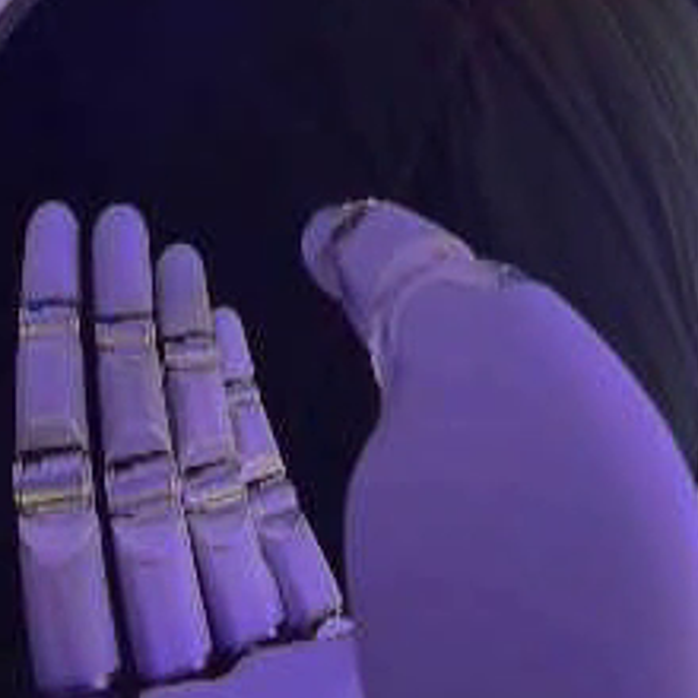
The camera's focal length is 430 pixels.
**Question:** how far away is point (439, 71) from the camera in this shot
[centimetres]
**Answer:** About 76.8 centimeters

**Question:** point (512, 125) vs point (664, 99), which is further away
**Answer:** Point (664, 99)

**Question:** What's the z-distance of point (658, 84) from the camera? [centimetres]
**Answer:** About 115.0 centimeters

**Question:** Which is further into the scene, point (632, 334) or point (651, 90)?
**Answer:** Point (651, 90)

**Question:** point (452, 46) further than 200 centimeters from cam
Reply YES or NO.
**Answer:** NO

